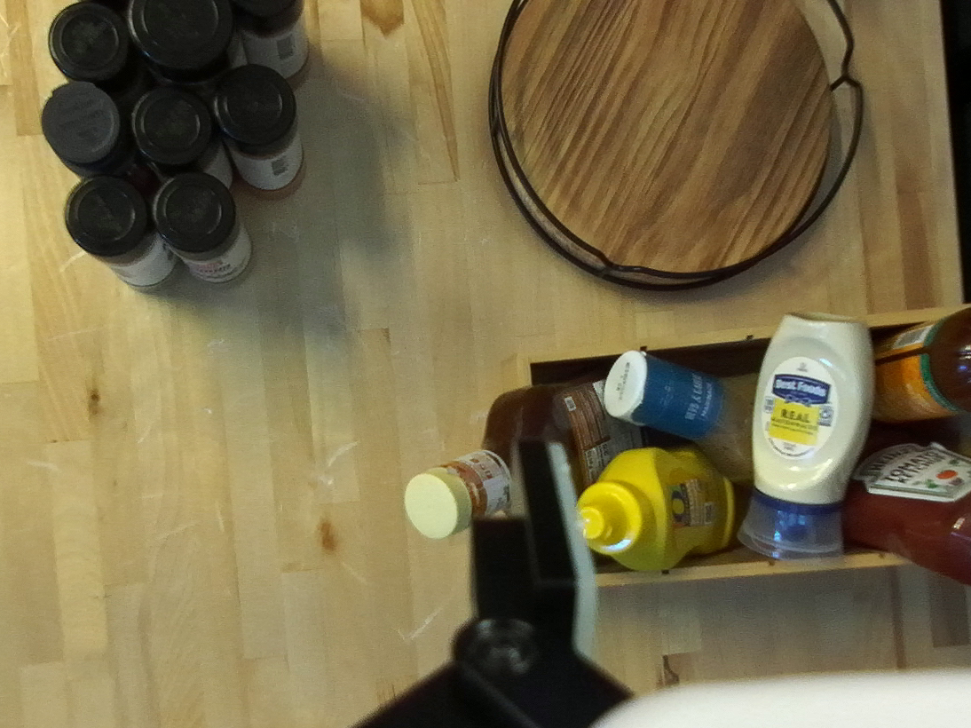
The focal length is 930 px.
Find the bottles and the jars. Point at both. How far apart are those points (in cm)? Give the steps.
Bottles: pixel (809, 414), depth ≈ 51.4 cm
Jars: pixel (273, 162), depth ≈ 54.4 cm
Gap across the image ≈ 33.6 cm
Depth gap = 54.4 - 51.4 = 3.0 cm
Straight-line distance = √(gap across the image² + depth gap²) = √(33.6² + 3.0²) = 33.7 cm
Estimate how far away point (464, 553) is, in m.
0.628
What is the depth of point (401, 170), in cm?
62.4
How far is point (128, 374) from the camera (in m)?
0.605
